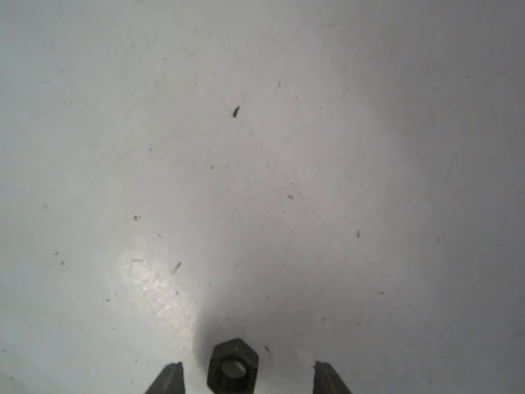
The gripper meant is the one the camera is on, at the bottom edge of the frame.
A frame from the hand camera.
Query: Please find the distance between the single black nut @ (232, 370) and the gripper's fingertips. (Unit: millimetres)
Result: I estimate 12 mm.
